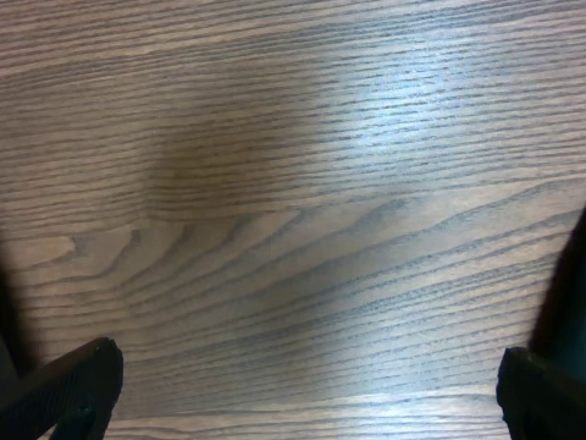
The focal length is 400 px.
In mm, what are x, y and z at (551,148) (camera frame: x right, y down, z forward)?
(134, -37, 198)

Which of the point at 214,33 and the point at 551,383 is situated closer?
the point at 551,383

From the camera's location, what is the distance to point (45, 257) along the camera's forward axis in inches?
9.18

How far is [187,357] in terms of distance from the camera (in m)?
0.241

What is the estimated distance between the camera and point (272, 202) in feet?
0.707

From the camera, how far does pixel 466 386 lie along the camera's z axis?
0.760ft

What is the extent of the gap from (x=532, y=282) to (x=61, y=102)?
273 millimetres

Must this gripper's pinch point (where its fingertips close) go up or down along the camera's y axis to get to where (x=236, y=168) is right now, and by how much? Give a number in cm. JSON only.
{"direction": "up", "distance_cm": 6.1}

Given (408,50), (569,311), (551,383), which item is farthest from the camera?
(569,311)

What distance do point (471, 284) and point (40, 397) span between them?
0.206 meters

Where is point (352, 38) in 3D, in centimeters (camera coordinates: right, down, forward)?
(2.9, -8.9, 19.4)

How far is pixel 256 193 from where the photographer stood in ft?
0.706

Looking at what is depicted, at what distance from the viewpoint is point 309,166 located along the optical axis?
8.26 inches

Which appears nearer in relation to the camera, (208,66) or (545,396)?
(545,396)

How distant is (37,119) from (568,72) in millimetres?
274

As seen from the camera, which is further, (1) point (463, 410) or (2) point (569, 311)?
(1) point (463, 410)

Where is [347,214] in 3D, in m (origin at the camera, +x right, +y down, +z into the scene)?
(0.030, -0.003, 0.214)

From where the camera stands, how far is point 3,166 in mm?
223

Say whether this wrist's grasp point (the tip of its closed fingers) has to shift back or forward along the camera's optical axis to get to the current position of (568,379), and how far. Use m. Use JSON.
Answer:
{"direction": "back", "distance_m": 0.024}

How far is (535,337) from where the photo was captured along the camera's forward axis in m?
0.221

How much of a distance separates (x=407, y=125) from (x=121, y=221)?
0.163 metres

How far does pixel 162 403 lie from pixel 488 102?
25.6cm

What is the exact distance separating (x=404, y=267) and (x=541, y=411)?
14.3cm

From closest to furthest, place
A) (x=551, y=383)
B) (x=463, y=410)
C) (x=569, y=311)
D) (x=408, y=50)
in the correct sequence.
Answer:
(x=551, y=383) < (x=408, y=50) < (x=569, y=311) < (x=463, y=410)

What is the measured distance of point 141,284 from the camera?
0.232 meters

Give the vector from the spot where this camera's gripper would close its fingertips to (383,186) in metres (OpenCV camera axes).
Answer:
(0.045, -0.052, 0.114)

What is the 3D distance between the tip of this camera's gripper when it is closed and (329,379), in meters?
0.156
